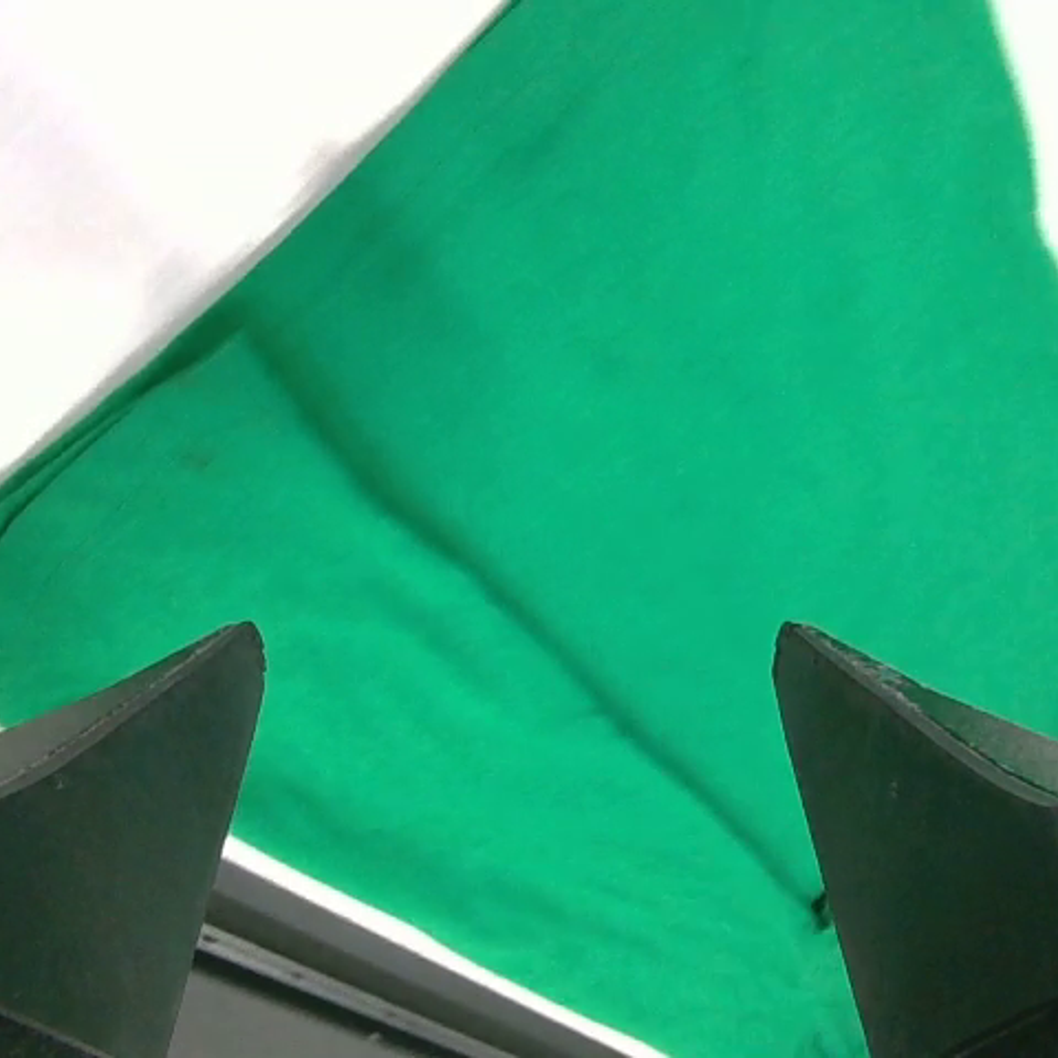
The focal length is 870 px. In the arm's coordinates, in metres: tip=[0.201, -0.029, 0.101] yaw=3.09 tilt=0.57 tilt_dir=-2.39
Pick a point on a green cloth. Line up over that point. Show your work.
Green cloth: pixel (675, 351)
Spot straight below the gripper: (375, 465)
Offset right in the picture ≈ 0.087 m
Offset up in the picture ≈ 0.021 m
Picture right, in the arm's axes = (cos(yaw), sin(yaw)) = (cos(3.09), sin(3.09)) = (-0.999, 0.052)
Picture up, in the arm's axes = (-sin(yaw), cos(yaw)) = (-0.052, -0.999)
Move = offset right × picture right + offset up × picture up = 0.087 × (-0.999, 0.052) + 0.021 × (-0.052, -0.999) = (-0.088, -0.016) m
Target = tip + move = (0.201, -0.029) + (-0.088, -0.016) = (0.113, -0.045) m
Length of the move = √((-0.088)² + (-0.016)²) = 0.089 m
Already lined up (within 0.02 m)? 0.089 ≥ 0.02, so no
